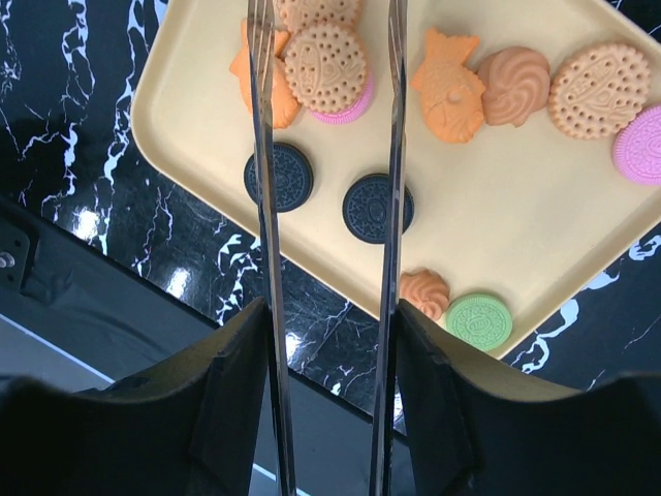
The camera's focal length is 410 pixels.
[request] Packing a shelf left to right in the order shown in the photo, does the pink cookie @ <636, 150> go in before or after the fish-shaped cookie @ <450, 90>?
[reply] after
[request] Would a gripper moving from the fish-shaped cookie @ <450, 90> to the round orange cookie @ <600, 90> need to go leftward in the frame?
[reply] no
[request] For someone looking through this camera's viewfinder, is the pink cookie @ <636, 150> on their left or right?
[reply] right
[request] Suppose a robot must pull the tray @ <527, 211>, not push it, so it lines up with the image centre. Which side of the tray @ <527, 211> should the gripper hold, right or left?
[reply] left
